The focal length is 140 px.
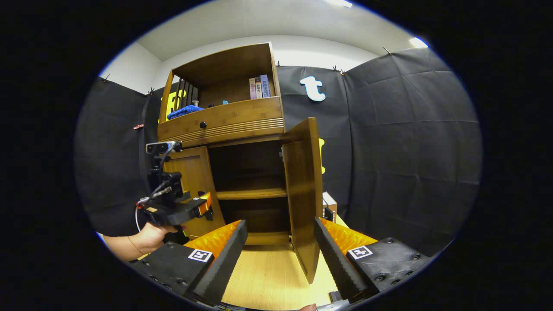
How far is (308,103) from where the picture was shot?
0.997 m

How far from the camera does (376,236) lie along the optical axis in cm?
73.6

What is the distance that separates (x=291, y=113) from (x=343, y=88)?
0.620 m

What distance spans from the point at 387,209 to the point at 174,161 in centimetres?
130.7

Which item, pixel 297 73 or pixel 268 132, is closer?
pixel 268 132

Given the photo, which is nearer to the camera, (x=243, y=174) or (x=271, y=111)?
(x=271, y=111)

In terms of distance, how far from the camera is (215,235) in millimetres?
101

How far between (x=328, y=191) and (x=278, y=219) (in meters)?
0.569

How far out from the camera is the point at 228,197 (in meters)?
0.474

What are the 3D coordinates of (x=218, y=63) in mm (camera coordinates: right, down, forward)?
(-336, -618, 554)

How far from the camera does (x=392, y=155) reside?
69.7cm

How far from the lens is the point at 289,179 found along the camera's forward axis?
392 millimetres

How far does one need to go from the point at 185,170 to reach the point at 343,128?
1135mm

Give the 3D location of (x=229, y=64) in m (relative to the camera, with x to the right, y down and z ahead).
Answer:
(-0.280, -0.629, 0.597)

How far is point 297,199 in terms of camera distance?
30.8 cm

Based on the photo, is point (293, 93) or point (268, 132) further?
point (293, 93)

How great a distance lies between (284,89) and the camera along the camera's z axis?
0.975 m

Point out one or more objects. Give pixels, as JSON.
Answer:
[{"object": "light wood desk", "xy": [268, 276]}]
